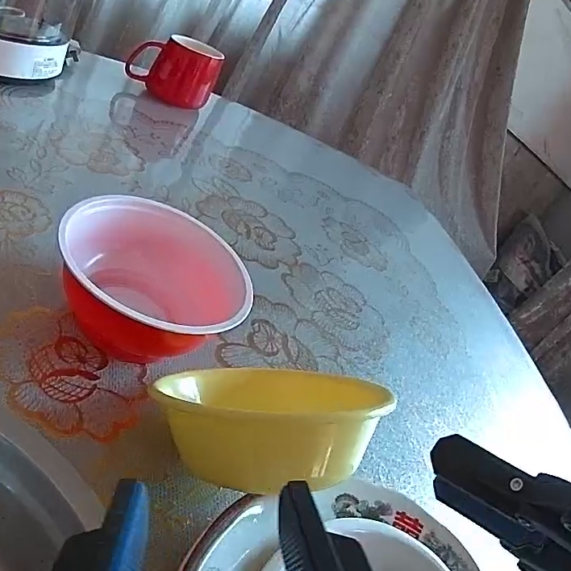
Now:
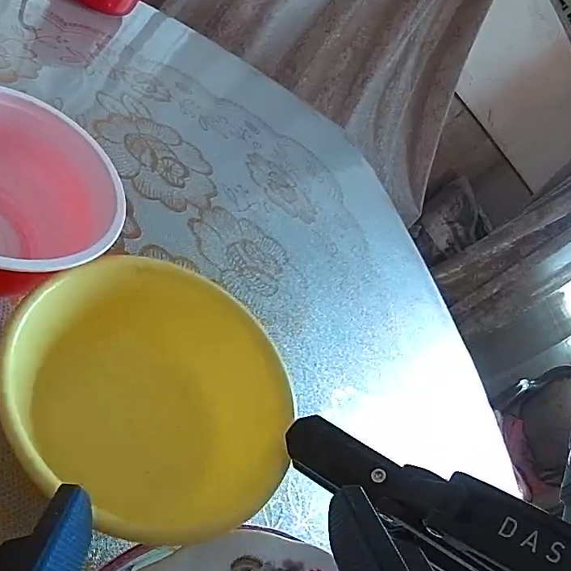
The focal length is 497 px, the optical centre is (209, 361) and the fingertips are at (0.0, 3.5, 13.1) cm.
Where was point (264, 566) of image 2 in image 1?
[360, 503]
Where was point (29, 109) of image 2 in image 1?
[164, 214]
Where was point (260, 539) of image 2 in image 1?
[356, 484]
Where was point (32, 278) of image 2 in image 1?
[181, 337]
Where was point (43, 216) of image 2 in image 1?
[184, 294]
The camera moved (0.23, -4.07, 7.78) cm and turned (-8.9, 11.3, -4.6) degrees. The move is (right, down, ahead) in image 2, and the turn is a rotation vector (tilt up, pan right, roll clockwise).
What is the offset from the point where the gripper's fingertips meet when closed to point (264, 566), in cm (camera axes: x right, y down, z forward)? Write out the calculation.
Match in image 1: (360, 503)
Lens distortion: large, but it mostly cancels out here
Without the rotation = (360, 503) rotated by (8.9, -11.3, 4.6) degrees = (247, 426)
Disparity in y = 426 - 566 = -140 px
Pixels from centre = 426 - 361 = 65 px
Depth = (focal length * move down - pixels from centre * move ahead) / disparity = (497 * (-4.07) - 65 * 7.78) / (-140) = (-2022.79 - 505.7) / (-140) = -2528.49 / (-140) = 18.1 cm
Right of the camera: about 2.1 cm
Down from the camera: about 8.0 cm
From the fingertips = (right, down, depth) - fingertips = (2.1, 8.0, 18.1) - (0.0, 3.5, 13.1) = (2.1, 4.5, 5.0) cm
Between the fingers? no
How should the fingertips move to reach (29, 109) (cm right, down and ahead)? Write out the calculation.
Match in image 1: (164, 214)
Lens distortion: too large to triangulate
Depth: about 20.5 cm
Right of the camera: about -8.7 cm
Down from the camera: about -12.1 cm
From the fingertips = (right, down, depth) - fingertips = (-8.7, -12.1, 20.5) - (0.0, 3.5, 13.1) = (-8.7, -15.6, 7.4) cm
Between the fingers? no
